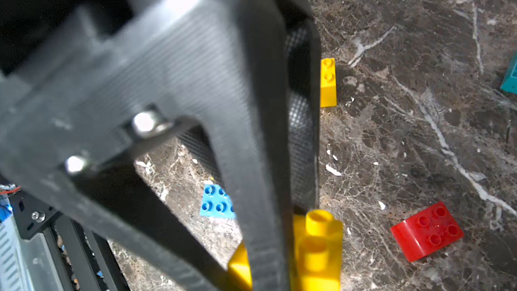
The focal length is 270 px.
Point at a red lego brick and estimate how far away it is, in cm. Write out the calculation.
Position in the image: (429, 231)
Edges: (400, 246), (453, 218)
Size in pixels = √((453 − 400)² + (246 − 218)²) = 60 px
Actual size ≈ 5.0 cm
Depth = focal length × actual size / size in pixels = 270 × 5.0 / 60 = 22.5 cm
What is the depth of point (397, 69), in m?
0.304
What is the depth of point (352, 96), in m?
0.307
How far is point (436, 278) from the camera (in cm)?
24.0
